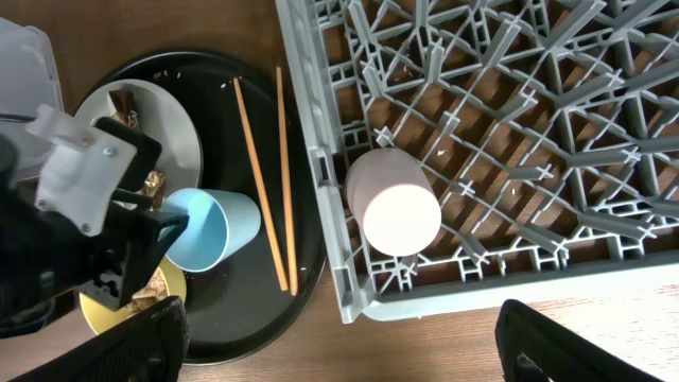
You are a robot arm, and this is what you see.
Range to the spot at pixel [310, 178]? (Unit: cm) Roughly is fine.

37

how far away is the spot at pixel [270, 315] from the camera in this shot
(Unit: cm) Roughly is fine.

39

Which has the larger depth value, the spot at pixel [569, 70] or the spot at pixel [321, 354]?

spot at pixel [321, 354]

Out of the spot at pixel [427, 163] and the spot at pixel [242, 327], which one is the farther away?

spot at pixel [242, 327]

